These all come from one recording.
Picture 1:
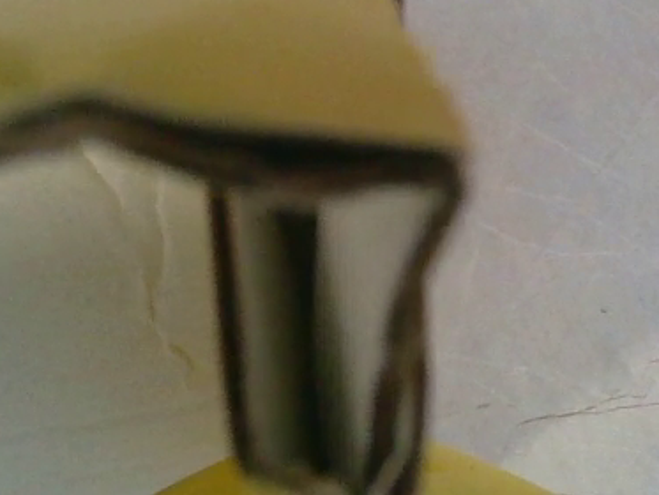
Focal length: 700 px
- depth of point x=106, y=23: 4.0 inches
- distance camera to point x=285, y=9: 4.1 inches
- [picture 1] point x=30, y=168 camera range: 4.2 inches
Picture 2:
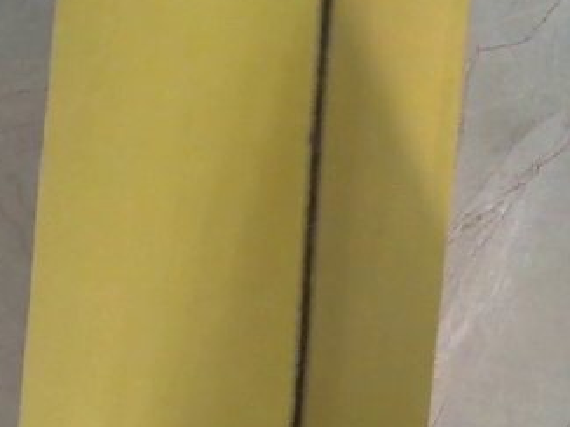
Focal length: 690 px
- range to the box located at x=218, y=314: 2.2 inches
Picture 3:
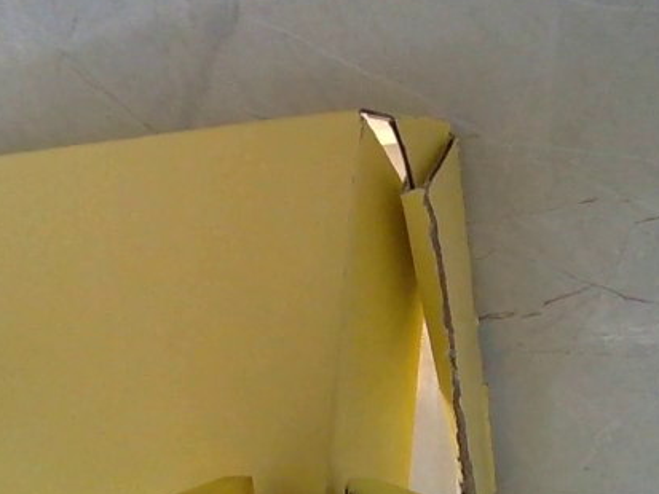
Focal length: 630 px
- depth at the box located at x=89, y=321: 4.8 inches
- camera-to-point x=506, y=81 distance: 4.5 inches
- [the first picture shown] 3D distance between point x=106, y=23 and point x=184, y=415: 2.6 inches
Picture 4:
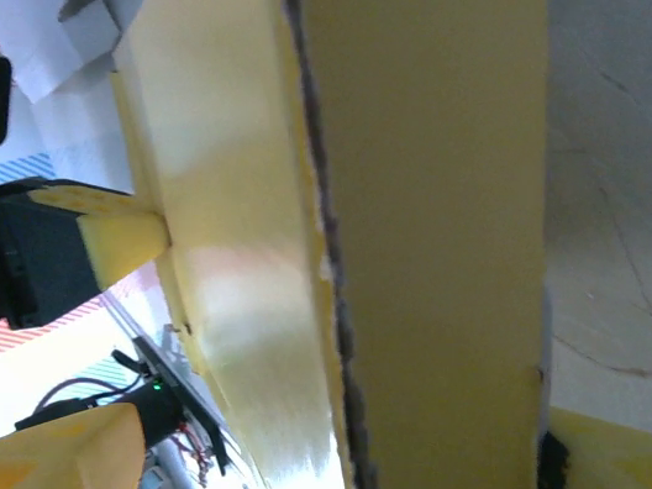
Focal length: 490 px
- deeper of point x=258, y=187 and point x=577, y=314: point x=577, y=314
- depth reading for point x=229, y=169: 3.4 inches
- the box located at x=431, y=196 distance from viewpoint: 2.1 inches
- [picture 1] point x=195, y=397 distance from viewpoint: 4.9 inches
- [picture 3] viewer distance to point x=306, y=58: 5.1 inches
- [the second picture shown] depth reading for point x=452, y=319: 8.0 inches
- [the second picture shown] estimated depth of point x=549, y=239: 8.3 inches
